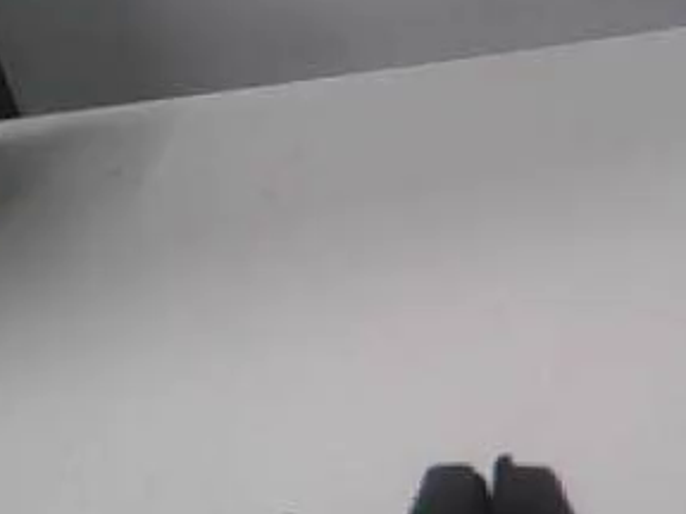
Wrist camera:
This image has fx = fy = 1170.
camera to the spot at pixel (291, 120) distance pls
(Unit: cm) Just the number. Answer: 67.7
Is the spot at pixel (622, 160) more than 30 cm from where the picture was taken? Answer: Yep
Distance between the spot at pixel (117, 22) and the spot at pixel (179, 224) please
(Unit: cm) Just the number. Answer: 55.4
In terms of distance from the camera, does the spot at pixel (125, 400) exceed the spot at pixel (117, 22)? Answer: Nope
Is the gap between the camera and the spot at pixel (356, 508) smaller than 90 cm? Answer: Yep
